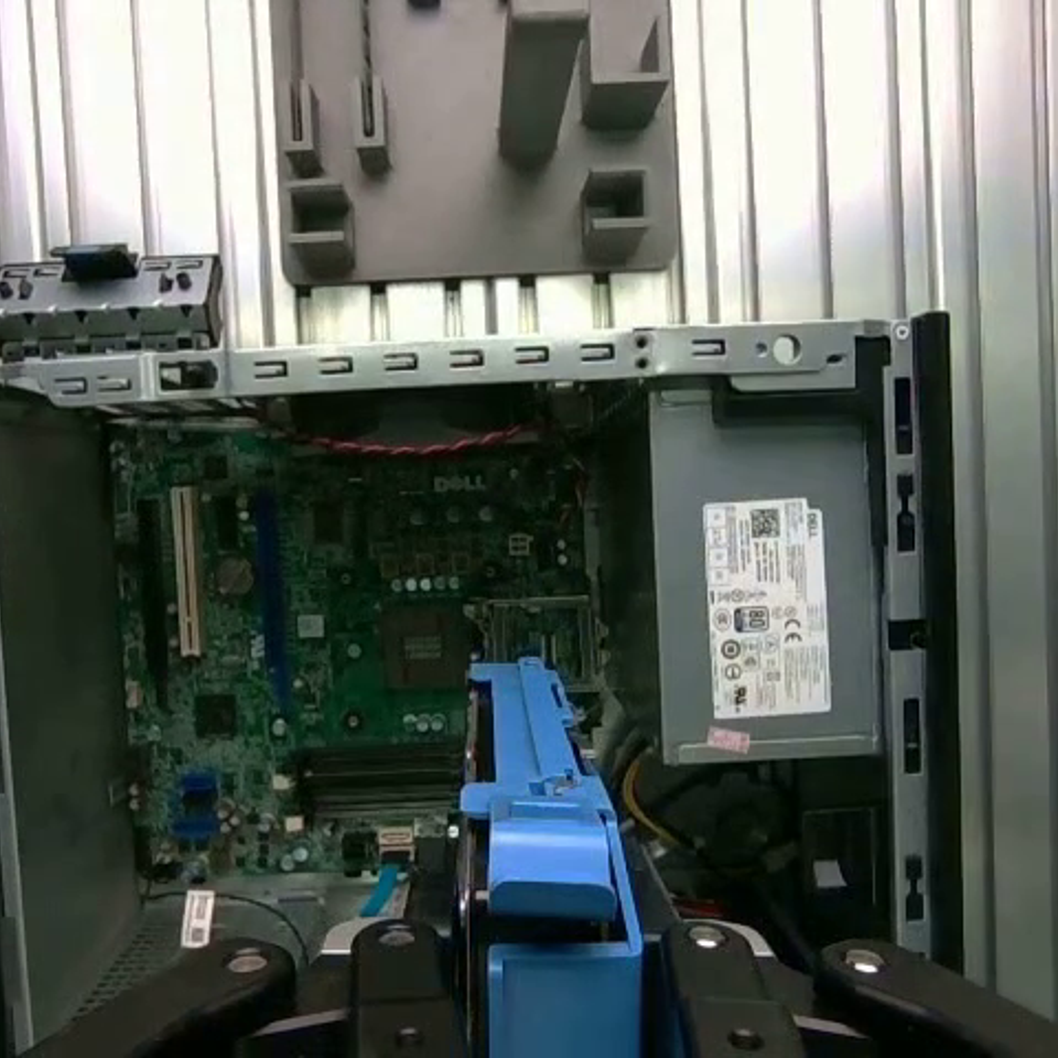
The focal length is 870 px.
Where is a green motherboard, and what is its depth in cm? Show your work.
Pixel: (311, 594)
Edge pixels: (124, 655), (597, 629)
Span in pixels = sqrt((597 - 124)**2 + (655 - 629)**2) = 474 px
Real span ~ 24.5 cm
Distance = focal length * real span / span in pixels = 870 * 24.5 / 474 = 45.0 cm
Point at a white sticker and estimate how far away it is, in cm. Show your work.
Pixel: (765, 574)
Edge pixels: (762, 502), (773, 716)
Span in pixels = sqrt((773 - 762)**2 + (716 - 502)**2) = 214 px
Real span ~ 7.7 cm
Distance = focal length * real span / span in pixels = 870 * 7.7 / 214 = 31.3 cm
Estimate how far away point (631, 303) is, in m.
0.466
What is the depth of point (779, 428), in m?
0.308
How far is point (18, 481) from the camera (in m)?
0.328
